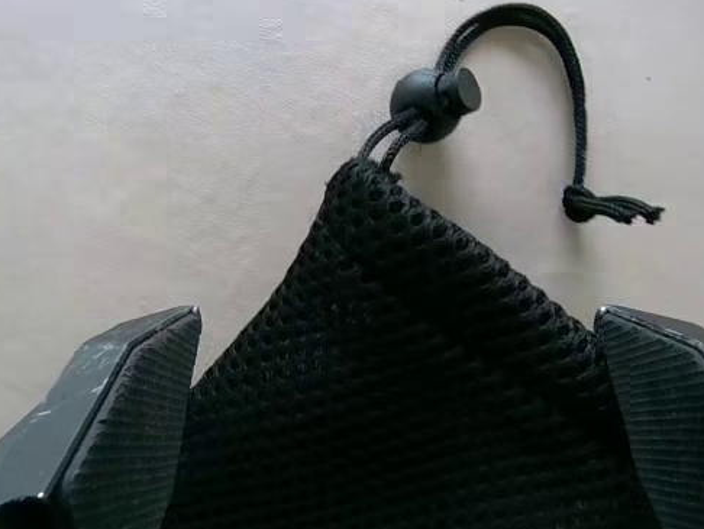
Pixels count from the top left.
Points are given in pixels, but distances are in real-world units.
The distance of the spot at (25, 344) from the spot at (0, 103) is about 5.3 cm.
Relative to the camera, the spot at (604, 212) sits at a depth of 12.0 cm.
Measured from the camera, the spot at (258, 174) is 12.5 cm away.
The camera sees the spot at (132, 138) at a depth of 12.4 cm.
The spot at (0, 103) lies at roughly 12.4 cm from the camera.
